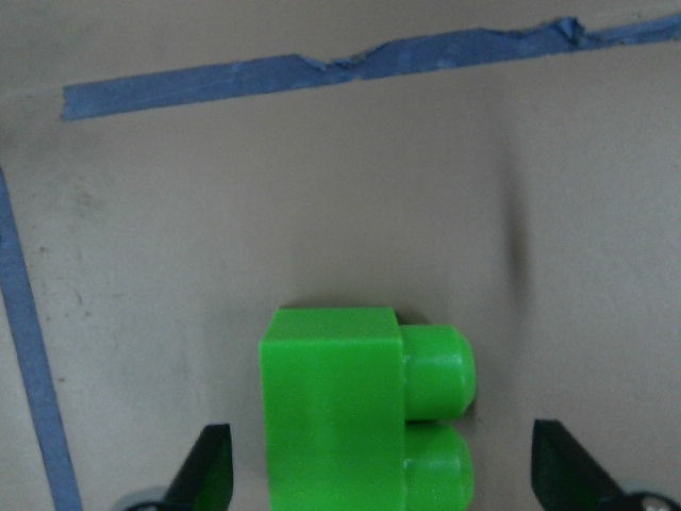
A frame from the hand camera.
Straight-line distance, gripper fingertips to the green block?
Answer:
4.2cm
